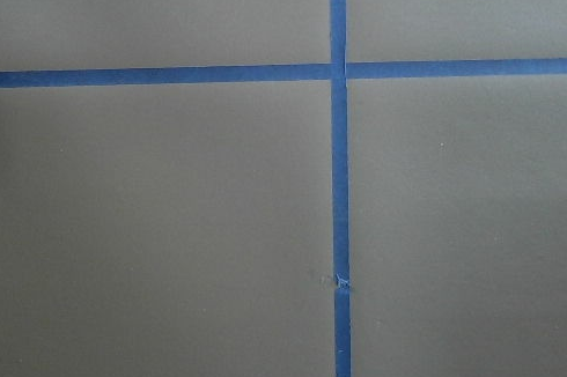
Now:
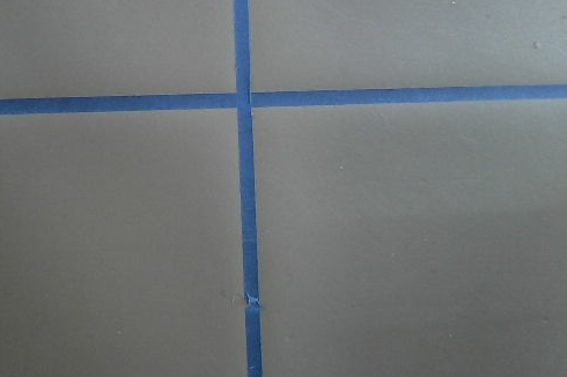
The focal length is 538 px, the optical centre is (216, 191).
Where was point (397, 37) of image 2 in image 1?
[508, 3]
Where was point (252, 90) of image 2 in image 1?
[348, 61]
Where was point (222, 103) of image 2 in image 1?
[316, 74]
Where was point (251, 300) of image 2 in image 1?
[341, 281]
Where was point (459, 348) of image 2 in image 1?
[565, 341]
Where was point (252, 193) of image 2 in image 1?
[345, 170]
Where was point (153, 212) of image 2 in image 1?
[241, 187]
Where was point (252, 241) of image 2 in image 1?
[344, 220]
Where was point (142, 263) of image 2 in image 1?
[229, 239]
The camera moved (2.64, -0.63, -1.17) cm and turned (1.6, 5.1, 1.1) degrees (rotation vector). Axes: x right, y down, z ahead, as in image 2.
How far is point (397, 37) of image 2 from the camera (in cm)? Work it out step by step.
Same point in image 1: (508, 3)
Lens distortion: small
Without the rotation = (508, 3) rotated by (-1.6, -5.1, -1.1) degrees = (443, 22)
Disparity in x = 443 − 397 = 46 px
Pixels from centre = 443 − 216 = 227 px
Depth = (focal length × move right − pixels from centre × move ahead) / disparity = (538 × 2.64 − 227 × (-1.17)) / 46 = (1420.32 − (-265.59)) / 46 = 1685.91 / 46 = 36.7 cm
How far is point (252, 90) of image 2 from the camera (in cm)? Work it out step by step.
Same point in image 1: (348, 61)
Lens distortion: small
Without the rotation = (348, 61) rotated by (-1.6, -5.1, -1.1) degrees = (295, 77)
Disparity in x = 295 − 252 = 43 px
Pixels from centre = 295 − 216 = 79 px
Depth = (focal length × move right − pixels from centre × move ahead) / disparity = (538 × 2.64 − 79 × (-1.17)) / 43 = (1420.32 − (-92.43)) / 43 = 1512.75 / 43 = 35.2 cm
